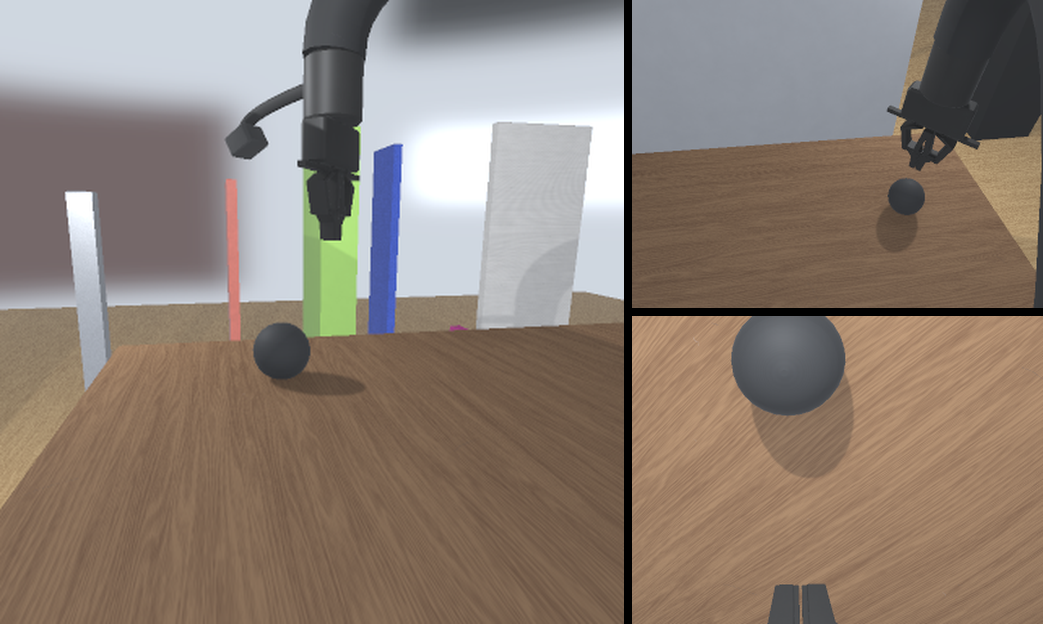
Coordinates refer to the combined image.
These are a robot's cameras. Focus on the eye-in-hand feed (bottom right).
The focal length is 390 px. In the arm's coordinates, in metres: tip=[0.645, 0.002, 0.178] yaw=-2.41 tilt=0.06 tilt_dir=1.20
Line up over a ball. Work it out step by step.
Ball: pixel (788, 359)
Where the gripper would land: (807, 426)
Offset right in the picture ≈ -0.008 m
Offset up in the picture ≈ 0.064 m
Picture right, in the arm's axes = (cos(yaw), sin(yaw)) = (cos(-2.41), sin(-2.41)) = (-0.744, -0.668)
Picture up, in the arm's axes = (-sin(yaw), cos(yaw)) = (0.668, -0.744)
Move = offset right · picture right + offset up · picture up = -0.008 · (-0.744, -0.668) + 0.064 · (0.668, -0.744) = (0.049, -0.042) m
Goal = tip + move = (0.645, 0.002) + (0.049, -0.042) = (0.694, -0.040) m
Length of the move = √(0.049² + (-0.042)²) = 0.065 m
Lined up before the move (within 0.02 m)? 0.065 ≥ 0.02, so no
